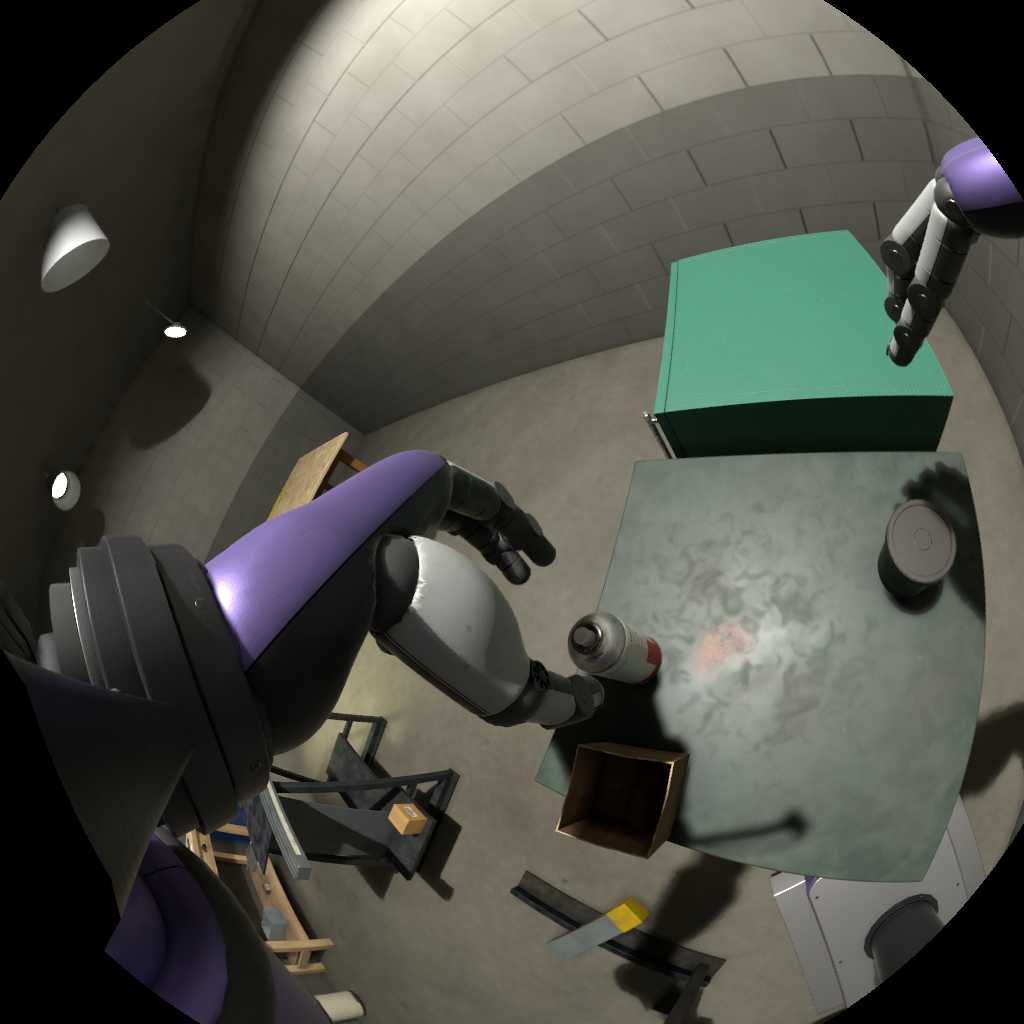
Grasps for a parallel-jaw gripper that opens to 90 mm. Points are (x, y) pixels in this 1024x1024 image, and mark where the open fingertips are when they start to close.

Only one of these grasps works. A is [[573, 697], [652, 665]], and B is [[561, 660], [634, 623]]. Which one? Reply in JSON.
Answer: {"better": "B", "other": "misses"}

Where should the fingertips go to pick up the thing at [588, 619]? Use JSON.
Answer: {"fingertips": [[583, 606], [615, 680]]}

